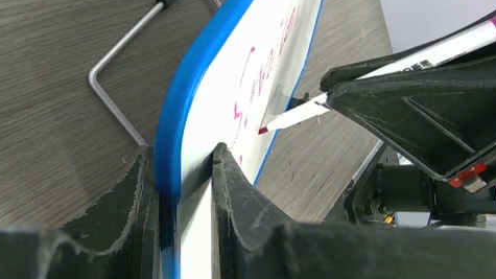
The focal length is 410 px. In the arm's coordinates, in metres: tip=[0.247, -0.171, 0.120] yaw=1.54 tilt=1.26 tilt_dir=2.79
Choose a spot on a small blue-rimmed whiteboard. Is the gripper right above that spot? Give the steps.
Small blue-rimmed whiteboard: at (239, 72)
Spot straight below the gripper: (44, 175)
Error right in the picture ≈ 0.003 m
Error up in the picture ≈ 0.027 m
Picture right, in the arm's axes = (cos(yaw), sin(yaw)) = (cos(1.54), sin(1.54)) = (0.031, 1.000)
Picture up, in the arm's axes = (-sin(yaw), cos(yaw)) = (-1.000, 0.031)
Move = error right × picture right + error up × picture up = 0.003 × (0.031, 1.000) + 0.027 × (-1.000, 0.031) = (-0.027, 0.004) m
Goal = tip + move = (0.247, -0.171) + (-0.027, 0.004) = (0.220, -0.167) m
Length of the move = √((-0.027)² + 0.004²) = 0.027 m
Lined up (within 0.02 m)? 0.027 ≥ 0.02, so no
